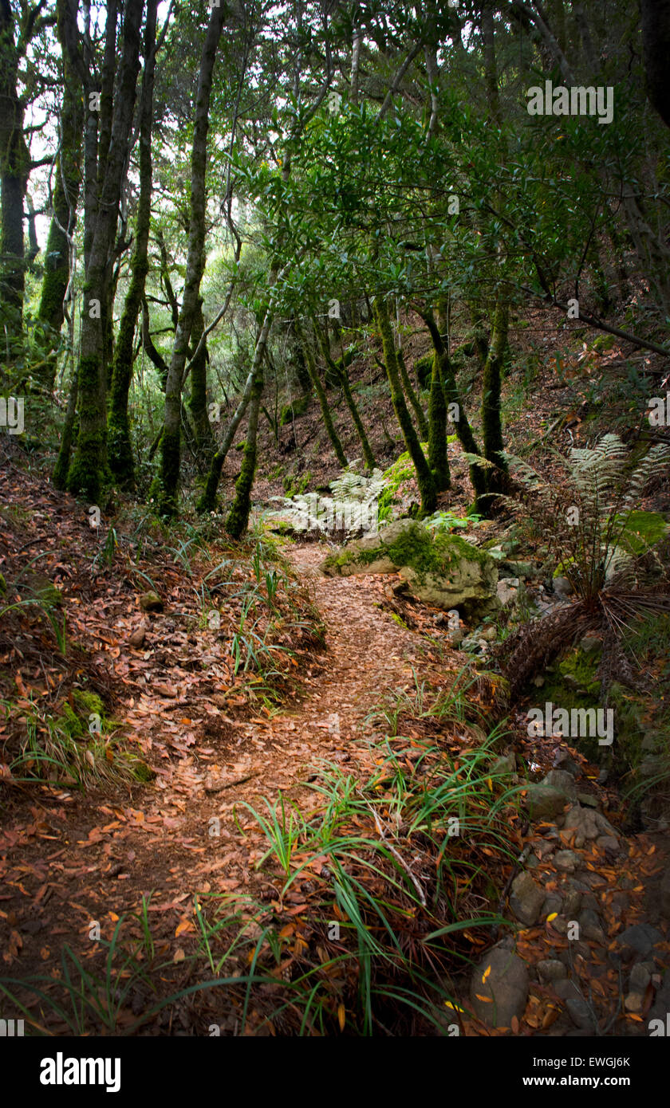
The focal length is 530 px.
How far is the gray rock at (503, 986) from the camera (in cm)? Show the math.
Opposite edges: (499, 945), (499, 1028)
Actual size ≈ 37.0 cm
Size in the image = 1028 - 945 = 83 px
Depth = focal length · actual size / size in the image = 530 · 37.0 / 83 = 236.3 cm
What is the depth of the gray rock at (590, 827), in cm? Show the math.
Opposite edges: (563, 832), (617, 833)
Actual size ≈ 31.1 cm
Size in the image = √((617 - 563)² + (833 - 832)²) = 54 px
Depth = focal length · actual size / size in the image = 530 · 31.1 / 54 = 305.2 cm
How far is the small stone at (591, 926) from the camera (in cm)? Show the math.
Opposite edges: (587, 908), (595, 942)
Actual size ≈ 16.9 cm
Size in the image = √((595 - 587)² + (942 - 908)²) = 35 px
Depth = focal length · actual size / size in the image = 530 · 16.9 / 35 = 255.9 cm
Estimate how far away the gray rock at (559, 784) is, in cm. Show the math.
Opposite edges: (544, 778), (577, 799)
Actual size ≈ 25.0 cm
Size in the image = √((577 - 544)² + (799 - 778)²) = 39 px
Depth = focal length · actual size / size in the image = 530 · 25.0 / 39 = 339.7 cm
